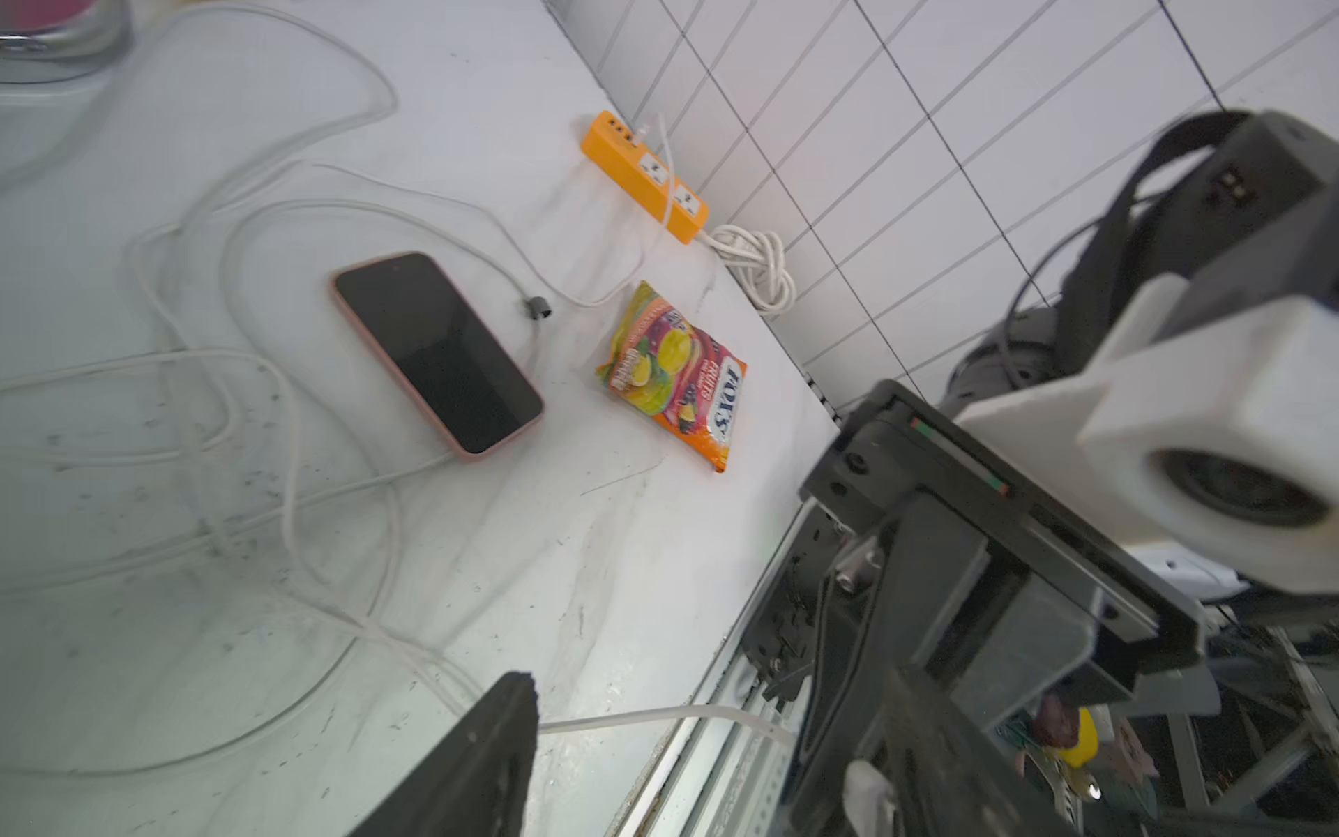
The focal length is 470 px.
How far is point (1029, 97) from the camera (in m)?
0.44
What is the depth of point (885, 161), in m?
0.52
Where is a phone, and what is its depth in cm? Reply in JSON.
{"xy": [437, 363], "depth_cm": 32.7}
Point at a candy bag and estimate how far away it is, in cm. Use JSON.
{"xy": [673, 376], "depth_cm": 43.8}
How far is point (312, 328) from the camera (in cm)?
29.6
